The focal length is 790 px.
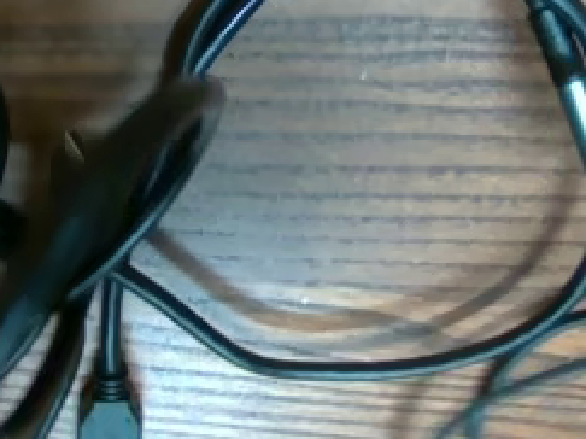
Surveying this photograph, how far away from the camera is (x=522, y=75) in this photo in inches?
6.98

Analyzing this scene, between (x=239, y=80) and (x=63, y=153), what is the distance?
0.041 m

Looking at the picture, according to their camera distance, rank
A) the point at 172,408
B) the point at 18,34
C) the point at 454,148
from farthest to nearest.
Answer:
1. the point at 172,408
2. the point at 454,148
3. the point at 18,34

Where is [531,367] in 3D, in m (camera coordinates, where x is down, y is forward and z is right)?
(0.041, 0.219, 0.066)

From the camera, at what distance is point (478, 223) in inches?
7.64

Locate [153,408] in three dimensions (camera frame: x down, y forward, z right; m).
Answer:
(0.049, 0.207, -0.037)

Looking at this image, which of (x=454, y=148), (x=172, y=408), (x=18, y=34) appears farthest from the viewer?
(x=172, y=408)

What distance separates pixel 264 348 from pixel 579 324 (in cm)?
8.6

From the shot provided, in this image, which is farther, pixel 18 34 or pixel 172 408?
pixel 172 408

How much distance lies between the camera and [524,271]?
20.3 centimetres

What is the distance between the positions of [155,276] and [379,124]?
6.4 cm

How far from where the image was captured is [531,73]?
177 millimetres

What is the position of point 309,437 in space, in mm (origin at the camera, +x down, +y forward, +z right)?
(60, 219, 5)

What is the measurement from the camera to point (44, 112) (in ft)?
0.541

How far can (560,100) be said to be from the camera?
0.180 m

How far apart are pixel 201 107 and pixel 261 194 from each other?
0.093 ft

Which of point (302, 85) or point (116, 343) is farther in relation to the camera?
point (116, 343)

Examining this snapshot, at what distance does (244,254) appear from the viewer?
0.619 feet

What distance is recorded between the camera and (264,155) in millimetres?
177

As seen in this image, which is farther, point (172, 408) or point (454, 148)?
point (172, 408)

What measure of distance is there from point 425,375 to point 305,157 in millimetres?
75

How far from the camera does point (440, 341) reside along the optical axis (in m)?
0.210

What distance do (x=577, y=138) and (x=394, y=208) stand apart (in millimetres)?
46
